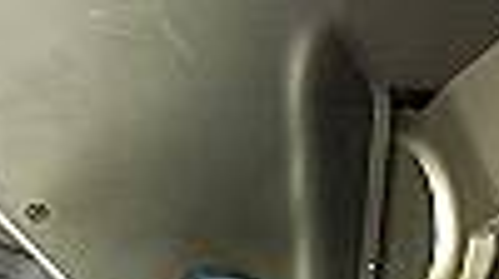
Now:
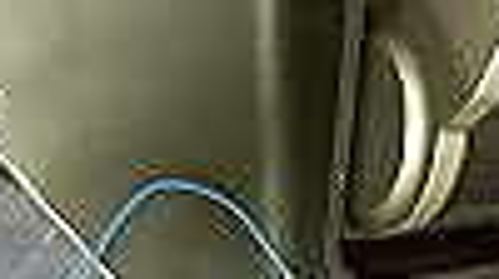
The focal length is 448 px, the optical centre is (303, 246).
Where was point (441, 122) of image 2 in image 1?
[471, 227]
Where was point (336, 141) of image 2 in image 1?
[366, 234]
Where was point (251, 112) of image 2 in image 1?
[282, 205]
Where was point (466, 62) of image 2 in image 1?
[496, 178]
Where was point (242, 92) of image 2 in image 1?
[273, 187]
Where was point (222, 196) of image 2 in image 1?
out of view
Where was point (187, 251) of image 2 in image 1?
out of view
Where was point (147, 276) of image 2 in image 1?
out of view
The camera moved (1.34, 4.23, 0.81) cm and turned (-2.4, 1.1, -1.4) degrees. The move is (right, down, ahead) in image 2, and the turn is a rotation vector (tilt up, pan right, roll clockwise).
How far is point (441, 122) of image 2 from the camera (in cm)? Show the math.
Same point in image 1: (471, 227)
Lens distortion: small
With the camera's turn undone = (471, 227) rotated by (2.4, -1.1, 1.4) degrees = (462, 212)
Shift in y = 212 - 122 = 90 px
Pixels from centre = 212 - 246 = -34 px
Depth = (focal length · move down - pixels from centre · move ahead) / shift = (448 · 4.23 - (-34) · 0.81) / 90 = (1895.04 - (-27.54)) / 90 = 1922.58 / 90 = 21.4 cm
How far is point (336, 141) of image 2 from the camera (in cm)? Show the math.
Same point in image 1: (366, 234)
Lens distortion: small
With the camera's turn undone = (366, 234) rotated by (2.4, -1.1, 1.4) degrees = (358, 217)
Shift in y = 217 - 141 = 76 px
Pixels from centre = 217 - 246 = -29 px
Depth = (focal length · move down - pixels from centre · move ahead) / shift = (448 · 4.23 - (-29) · 0.81) / 76 = (1895.04 - (-23.49)) / 76 = 1918.53 / 76 = 25.2 cm
